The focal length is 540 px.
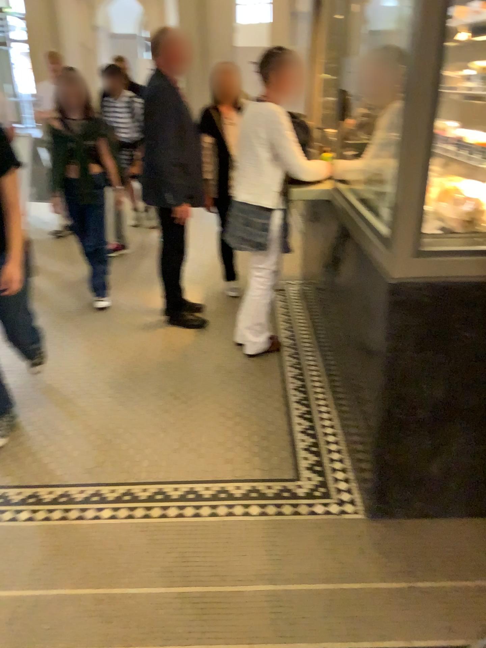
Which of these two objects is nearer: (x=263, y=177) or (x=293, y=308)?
(x=263, y=177)

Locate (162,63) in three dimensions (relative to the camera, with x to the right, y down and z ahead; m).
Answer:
(-0.47, -1.49, 3.10)

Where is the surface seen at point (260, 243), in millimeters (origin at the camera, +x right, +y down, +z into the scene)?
(88, -415, 2816)

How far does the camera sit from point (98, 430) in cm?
254

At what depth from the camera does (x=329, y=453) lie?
233 centimetres

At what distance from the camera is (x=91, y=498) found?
2.12 meters

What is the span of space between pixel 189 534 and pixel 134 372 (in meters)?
1.27

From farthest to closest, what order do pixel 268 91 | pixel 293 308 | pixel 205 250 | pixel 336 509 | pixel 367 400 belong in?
pixel 205 250
pixel 293 308
pixel 268 91
pixel 336 509
pixel 367 400

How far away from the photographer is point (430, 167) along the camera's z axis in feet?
6.43

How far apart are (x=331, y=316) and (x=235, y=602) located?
1.34 m

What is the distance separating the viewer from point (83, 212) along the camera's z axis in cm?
390

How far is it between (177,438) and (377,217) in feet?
4.32

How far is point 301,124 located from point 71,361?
1861mm

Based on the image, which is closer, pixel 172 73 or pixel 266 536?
pixel 266 536

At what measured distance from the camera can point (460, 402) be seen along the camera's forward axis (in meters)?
1.81

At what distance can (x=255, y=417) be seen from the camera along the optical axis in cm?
262

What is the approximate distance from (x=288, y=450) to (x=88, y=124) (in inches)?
111

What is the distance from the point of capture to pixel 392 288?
5.38 feet

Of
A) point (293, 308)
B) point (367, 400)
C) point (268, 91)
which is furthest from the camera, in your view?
point (293, 308)

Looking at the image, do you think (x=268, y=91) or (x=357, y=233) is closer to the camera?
(x=357, y=233)

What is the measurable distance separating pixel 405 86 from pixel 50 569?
185 centimetres

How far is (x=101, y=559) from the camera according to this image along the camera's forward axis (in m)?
1.85

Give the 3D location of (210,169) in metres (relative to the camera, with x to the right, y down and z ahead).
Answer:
(-0.23, -1.04, 3.65)
